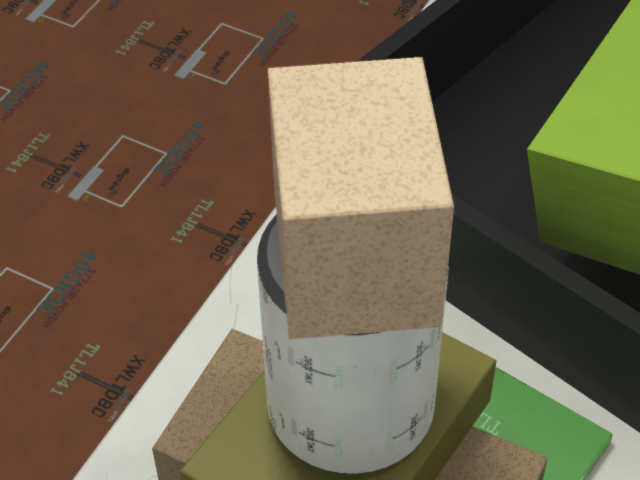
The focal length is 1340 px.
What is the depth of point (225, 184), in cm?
179.6
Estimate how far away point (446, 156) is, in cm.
83.9
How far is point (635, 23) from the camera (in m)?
0.736
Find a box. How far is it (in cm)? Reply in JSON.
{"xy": [359, 197], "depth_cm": 43.8}
